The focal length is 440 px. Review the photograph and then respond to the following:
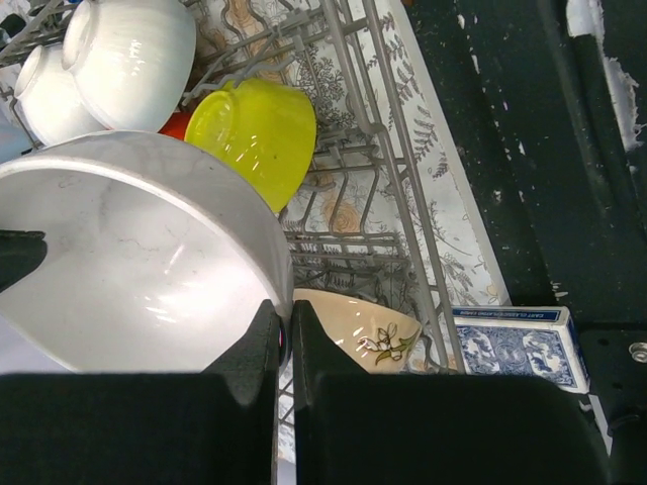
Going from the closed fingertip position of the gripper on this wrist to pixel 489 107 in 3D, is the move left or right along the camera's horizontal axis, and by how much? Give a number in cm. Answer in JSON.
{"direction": "right", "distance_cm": 11.3}

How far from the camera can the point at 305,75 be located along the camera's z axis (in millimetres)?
331

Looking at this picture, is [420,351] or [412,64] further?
[420,351]

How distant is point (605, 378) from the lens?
32.6cm

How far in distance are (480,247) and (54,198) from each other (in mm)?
280

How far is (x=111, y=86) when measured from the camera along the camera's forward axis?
1.003 ft

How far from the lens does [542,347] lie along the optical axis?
0.32 metres

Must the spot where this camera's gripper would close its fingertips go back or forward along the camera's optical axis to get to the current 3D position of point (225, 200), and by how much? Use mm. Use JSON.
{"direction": "back", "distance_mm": 27}

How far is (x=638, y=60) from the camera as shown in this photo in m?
0.22

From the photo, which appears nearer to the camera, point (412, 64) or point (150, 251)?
point (150, 251)

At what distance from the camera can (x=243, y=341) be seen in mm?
100

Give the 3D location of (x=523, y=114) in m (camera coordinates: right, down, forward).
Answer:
(0.117, -0.075, 0.263)

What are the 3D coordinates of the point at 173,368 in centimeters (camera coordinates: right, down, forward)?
(-6.3, 5.3, 17.8)

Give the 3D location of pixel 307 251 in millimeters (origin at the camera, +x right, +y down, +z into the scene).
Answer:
(-17, 9, 443)

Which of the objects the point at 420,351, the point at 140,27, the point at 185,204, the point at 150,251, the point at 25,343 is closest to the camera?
the point at 185,204

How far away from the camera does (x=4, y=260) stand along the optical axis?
0.436 feet

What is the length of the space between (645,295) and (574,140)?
0.11m

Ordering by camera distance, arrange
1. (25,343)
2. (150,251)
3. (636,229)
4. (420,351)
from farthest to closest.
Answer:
1. (25,343)
2. (420,351)
3. (636,229)
4. (150,251)

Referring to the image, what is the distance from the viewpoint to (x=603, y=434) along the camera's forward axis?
328 mm

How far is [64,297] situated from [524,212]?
27.4 cm

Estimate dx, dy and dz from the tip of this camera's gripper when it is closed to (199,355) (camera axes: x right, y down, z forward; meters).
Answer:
(-0.041, 0.027, 0.031)

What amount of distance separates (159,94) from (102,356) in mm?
210

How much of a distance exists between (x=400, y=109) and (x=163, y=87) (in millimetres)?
171

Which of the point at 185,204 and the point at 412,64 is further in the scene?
the point at 412,64

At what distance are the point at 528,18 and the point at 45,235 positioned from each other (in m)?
0.25

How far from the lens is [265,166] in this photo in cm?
28.8

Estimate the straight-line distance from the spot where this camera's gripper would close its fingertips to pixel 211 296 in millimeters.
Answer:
48
